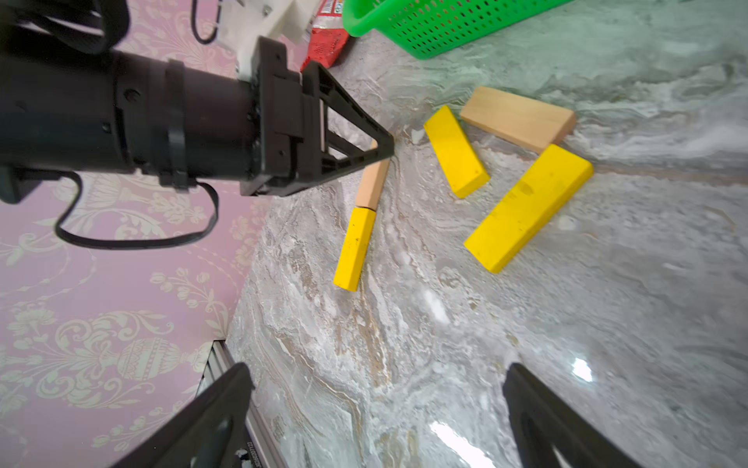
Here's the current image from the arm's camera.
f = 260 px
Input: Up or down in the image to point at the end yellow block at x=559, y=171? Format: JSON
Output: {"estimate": "up"}
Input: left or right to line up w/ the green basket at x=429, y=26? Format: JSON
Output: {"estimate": "right"}
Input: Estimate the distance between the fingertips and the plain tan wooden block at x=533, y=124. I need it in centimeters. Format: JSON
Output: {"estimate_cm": 19.9}
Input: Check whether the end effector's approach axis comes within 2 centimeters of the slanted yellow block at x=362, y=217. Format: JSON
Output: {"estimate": false}
